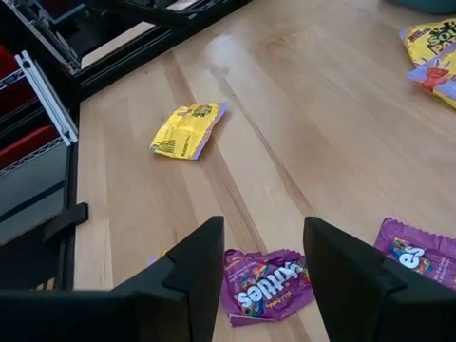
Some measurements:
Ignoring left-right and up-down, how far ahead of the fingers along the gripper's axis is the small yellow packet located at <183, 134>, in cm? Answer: 24.5
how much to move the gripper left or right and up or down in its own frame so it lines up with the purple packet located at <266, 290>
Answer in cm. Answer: 1.0 to the right and 9.5 down
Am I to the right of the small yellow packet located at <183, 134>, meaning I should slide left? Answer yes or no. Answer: yes
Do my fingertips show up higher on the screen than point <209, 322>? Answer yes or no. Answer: yes
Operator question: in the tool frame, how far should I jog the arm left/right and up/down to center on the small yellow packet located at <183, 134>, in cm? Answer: 7.0 to the left and 2.6 down
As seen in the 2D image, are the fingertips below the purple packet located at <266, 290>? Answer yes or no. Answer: no
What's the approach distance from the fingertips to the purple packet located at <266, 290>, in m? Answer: 0.075
